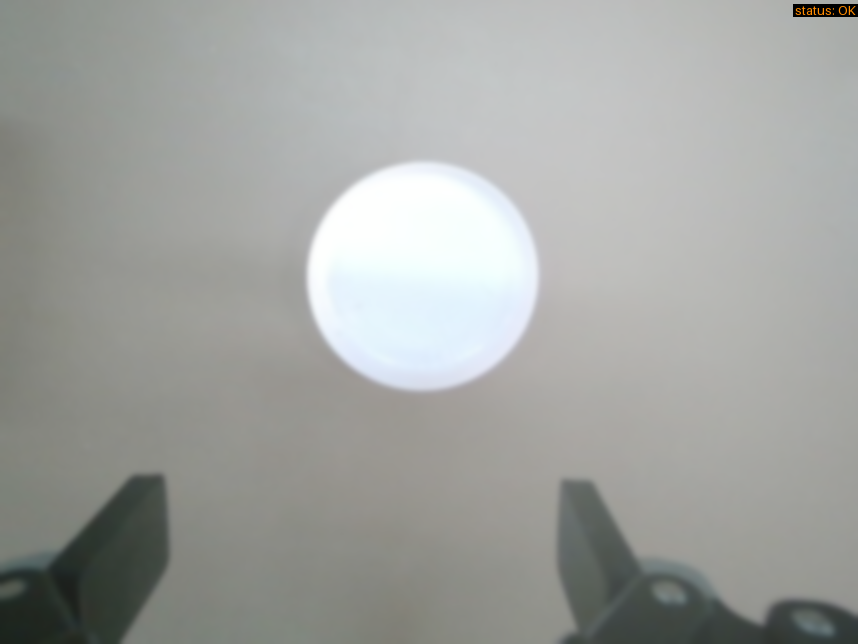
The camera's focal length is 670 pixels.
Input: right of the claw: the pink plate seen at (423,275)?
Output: yes
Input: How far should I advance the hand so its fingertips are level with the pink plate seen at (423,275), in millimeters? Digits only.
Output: 387
